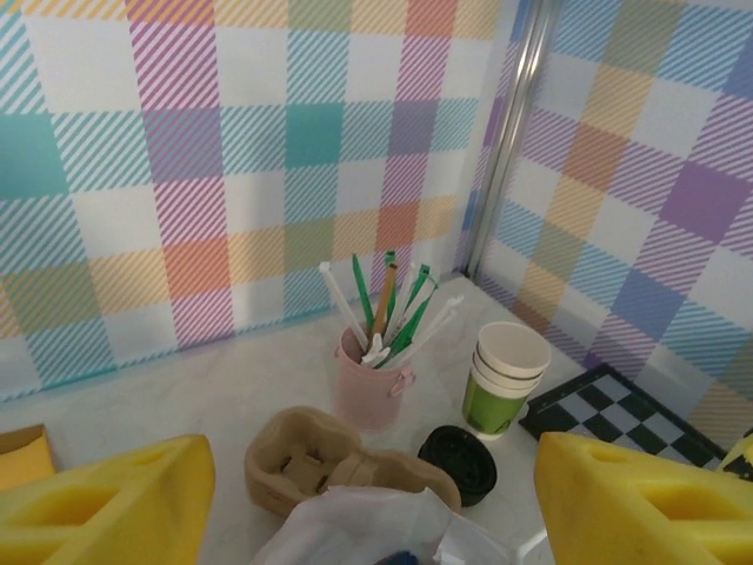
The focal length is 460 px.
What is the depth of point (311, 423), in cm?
50.6
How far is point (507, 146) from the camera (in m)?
0.844
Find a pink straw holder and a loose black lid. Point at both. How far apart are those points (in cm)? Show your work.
Pink straw holder: at (371, 383), depth: about 55.3 cm
Loose black lid: at (459, 462), depth: about 55.1 cm
Gap in the image plane: about 14.2 cm
Depth gap = 55.3 - 55.1 = 0.2 cm
Straight-line distance = sqrt(gap in the image plane^2 + depth gap^2) = sqrt(14.2^2 + 0.2^2) = 14.2 cm
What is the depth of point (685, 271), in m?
0.664
